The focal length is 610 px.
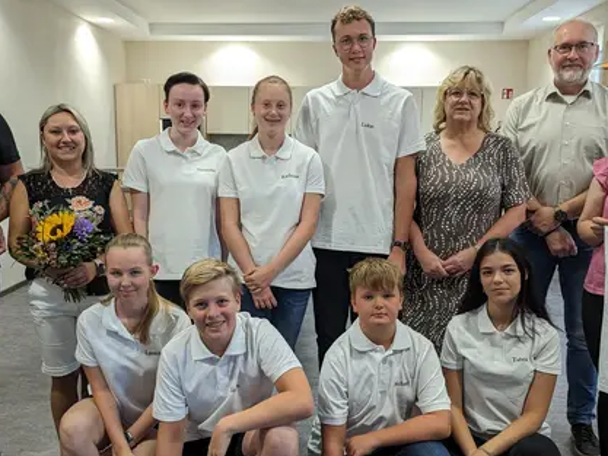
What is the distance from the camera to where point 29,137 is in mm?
5989

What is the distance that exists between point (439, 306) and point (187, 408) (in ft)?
3.39

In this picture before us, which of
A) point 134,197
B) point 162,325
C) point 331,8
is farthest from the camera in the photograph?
point 331,8

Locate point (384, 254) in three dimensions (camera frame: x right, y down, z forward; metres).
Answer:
(0.30, 0.10, 2.27)

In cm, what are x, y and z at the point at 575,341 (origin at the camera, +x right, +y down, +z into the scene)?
(114, 48, 259)

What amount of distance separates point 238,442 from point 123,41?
336 inches

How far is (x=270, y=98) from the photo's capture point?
217cm

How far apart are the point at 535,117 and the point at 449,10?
19.3 feet

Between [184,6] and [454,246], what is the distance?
6347 mm

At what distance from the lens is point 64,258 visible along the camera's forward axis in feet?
6.58

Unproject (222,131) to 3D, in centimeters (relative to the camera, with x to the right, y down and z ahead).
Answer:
(-122, -143, 905)

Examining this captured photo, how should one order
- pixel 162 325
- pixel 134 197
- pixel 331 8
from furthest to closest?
pixel 331 8 → pixel 134 197 → pixel 162 325

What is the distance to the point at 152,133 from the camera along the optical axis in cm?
882

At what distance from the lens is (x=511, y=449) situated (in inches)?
74.2

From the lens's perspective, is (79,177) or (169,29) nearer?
(79,177)

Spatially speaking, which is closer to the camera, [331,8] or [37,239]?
[37,239]

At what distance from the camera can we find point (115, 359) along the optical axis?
1.92 metres

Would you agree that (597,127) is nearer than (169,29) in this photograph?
Yes

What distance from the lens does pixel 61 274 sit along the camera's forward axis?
2054 mm

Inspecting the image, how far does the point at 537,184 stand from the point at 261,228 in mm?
1174

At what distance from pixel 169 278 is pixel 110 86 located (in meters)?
7.12

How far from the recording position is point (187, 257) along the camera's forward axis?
225cm

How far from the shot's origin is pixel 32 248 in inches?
79.9
